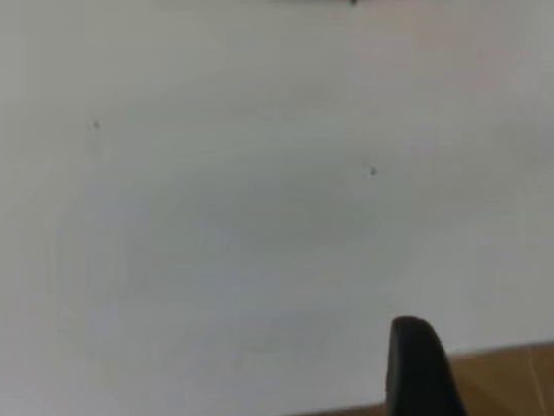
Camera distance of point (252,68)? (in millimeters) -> 492 millimeters
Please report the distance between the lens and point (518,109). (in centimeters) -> 46.5 centimeters
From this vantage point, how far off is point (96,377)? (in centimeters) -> 41.5 centimeters
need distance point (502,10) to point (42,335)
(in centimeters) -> 42.1 centimeters
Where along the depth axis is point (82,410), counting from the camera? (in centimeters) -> 40.8 centimeters
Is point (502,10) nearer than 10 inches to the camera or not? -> nope
